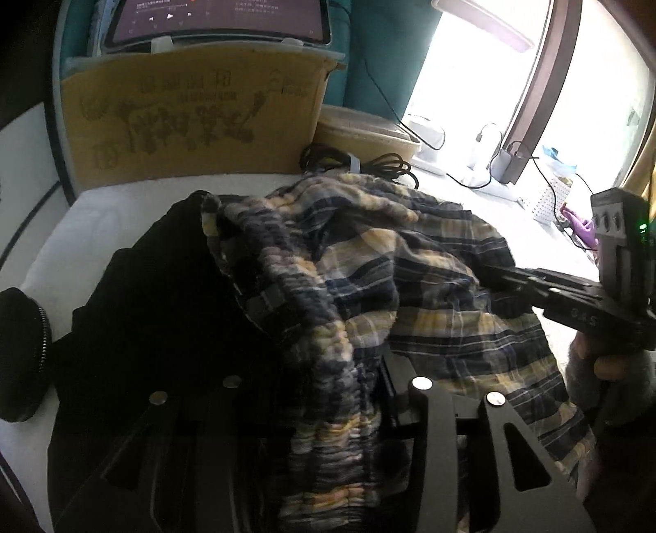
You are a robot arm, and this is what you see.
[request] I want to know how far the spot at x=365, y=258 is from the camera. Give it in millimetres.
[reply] 94 millimetres
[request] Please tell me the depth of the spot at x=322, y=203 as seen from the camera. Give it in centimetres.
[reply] 9.5 centimetres
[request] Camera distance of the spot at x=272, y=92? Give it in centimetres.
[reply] 17.2 centimetres
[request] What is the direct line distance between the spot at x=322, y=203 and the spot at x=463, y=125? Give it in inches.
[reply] 19.9 inches
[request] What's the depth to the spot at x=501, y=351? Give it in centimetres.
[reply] 11.5 centimetres
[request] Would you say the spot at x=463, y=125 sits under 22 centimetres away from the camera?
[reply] No
